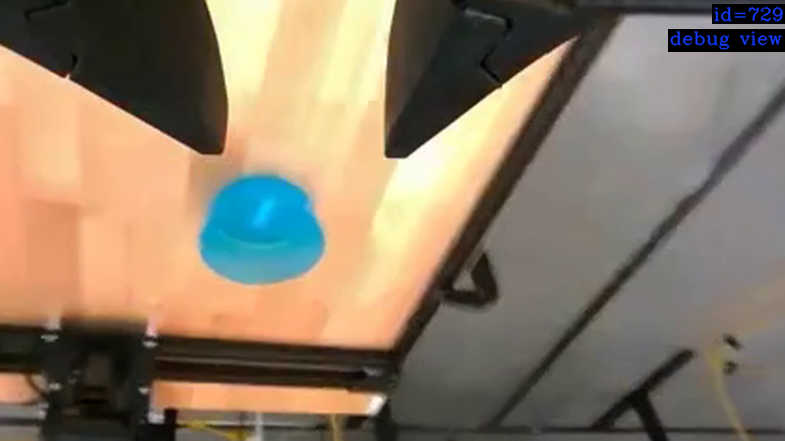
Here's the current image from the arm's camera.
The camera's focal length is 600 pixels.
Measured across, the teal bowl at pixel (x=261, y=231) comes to 109 mm.
